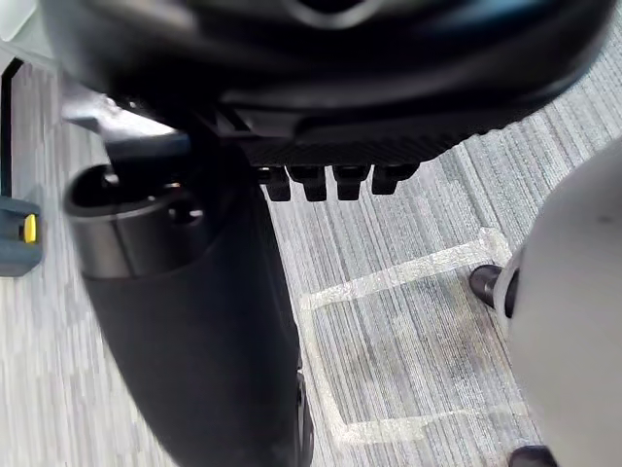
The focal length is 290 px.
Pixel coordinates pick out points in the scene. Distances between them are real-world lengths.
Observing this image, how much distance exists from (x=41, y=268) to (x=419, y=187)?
1.52 m

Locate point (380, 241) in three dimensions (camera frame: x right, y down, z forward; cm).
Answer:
(12.9, 1.2, 61.0)

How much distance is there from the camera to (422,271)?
0.56 meters

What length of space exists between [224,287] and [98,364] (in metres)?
1.22

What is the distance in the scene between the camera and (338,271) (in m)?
0.64

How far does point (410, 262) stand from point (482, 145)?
0.835ft

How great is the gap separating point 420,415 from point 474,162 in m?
0.48

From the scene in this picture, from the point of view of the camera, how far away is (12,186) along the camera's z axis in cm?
144.6

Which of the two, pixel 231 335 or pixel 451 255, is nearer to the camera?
pixel 231 335

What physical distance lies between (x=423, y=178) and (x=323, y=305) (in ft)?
1.13

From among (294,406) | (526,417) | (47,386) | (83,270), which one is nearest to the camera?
(83,270)

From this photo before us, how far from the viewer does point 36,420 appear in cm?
108.3

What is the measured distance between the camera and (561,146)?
48.6 cm

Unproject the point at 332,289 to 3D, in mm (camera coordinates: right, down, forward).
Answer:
(31, 118, 645)

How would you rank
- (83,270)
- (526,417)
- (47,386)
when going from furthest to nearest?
(47,386) > (526,417) > (83,270)

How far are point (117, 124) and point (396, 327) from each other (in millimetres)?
596

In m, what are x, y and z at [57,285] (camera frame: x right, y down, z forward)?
(-1.021, 0.193, 1.116)

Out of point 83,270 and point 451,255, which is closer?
point 83,270

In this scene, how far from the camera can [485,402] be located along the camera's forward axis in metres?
0.50

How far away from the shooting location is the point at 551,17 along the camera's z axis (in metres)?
0.05

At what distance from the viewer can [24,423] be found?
1124 mm

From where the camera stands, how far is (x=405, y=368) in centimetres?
56.1
